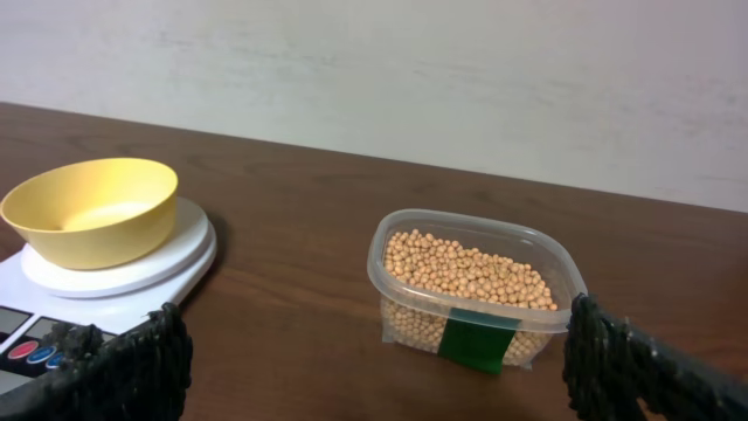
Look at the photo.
### where is the green label relative to the camera? answer as x, y, z in centimetres, using x right, y down, z forward.
7.4, 9.8, 27.2

